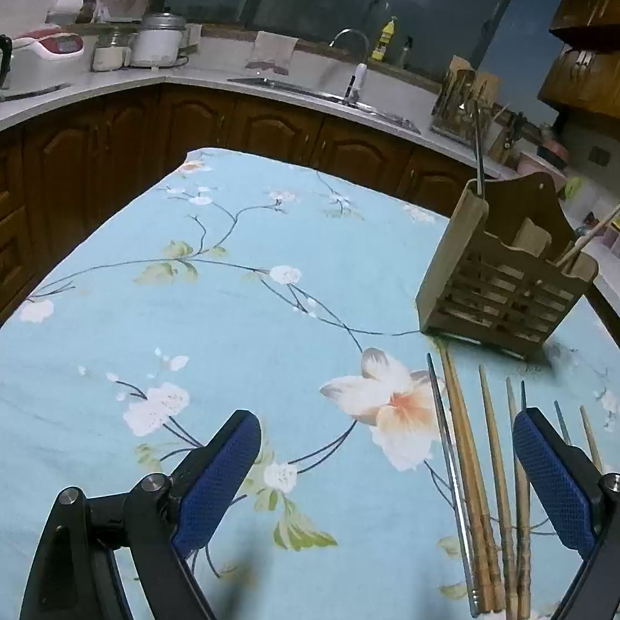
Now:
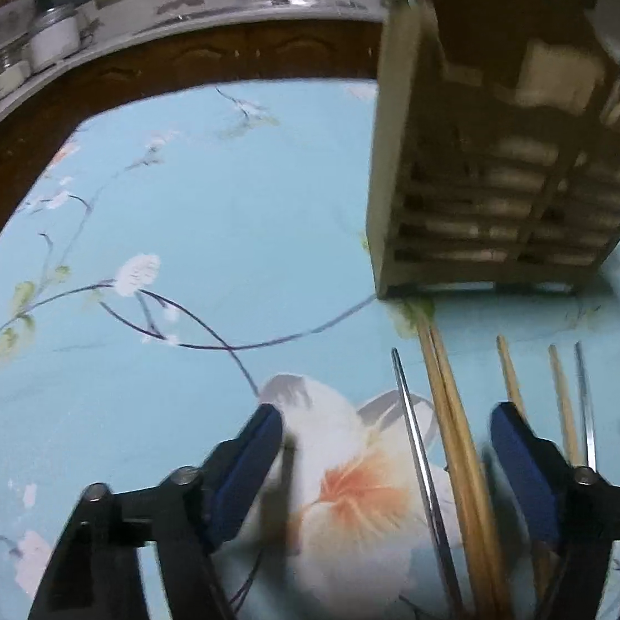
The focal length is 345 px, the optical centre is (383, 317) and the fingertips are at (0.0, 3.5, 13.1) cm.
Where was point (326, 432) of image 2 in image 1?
[394, 378]
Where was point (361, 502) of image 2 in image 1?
[408, 411]
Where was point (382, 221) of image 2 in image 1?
[436, 290]
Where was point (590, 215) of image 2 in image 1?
[541, 312]
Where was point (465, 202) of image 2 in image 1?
[477, 290]
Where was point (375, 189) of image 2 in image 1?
[433, 274]
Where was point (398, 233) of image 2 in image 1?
[446, 297]
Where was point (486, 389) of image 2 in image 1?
[471, 385]
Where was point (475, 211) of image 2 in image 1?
[480, 295]
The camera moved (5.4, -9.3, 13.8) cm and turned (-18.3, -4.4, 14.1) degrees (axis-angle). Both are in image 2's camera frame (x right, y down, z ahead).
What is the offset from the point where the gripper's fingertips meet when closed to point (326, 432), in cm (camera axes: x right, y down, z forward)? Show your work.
In image 1: (394, 378)
Lens distortion: small
Without the rotation = (394, 378) rotated by (18.3, 4.4, -14.1) degrees = (421, 260)
Disparity in y = 260 - 432 = -172 px
Pixels from centre = 260 - 317 = -57 px
Depth = (focal length * move down - pixels from centre * move ahead) / disparity = (345 * (-9.3) - (-57) * 13.8) / (-172) = (-3208.5 - (-786.6)) / (-172) = -2421.9 / (-172) = 14.1 cm
Right of the camera ≈ -2.5 cm
Down from the camera ≈ 5.0 cm
Offset = (right, down, depth) - fingertips = (-2.5, 5.0, 14.1) - (0.0, 3.5, 13.1) = (-2.5, 1.5, 1.0) cm
Between the fingers? maybe
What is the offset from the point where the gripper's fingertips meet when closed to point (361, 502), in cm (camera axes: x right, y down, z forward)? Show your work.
In image 1: (408, 411)
Lens distortion: too large to triangulate
Depth ≈ 12.1 cm
Right of the camera ≈ -0.9 cm
Down from the camera ≈ 7.3 cm
Offset = (right, down, depth) - fingertips = (-0.9, 7.3, 12.1) - (0.0, 3.5, 13.1) = (-0.9, 3.8, -1.0) cm
Between the fingers? no
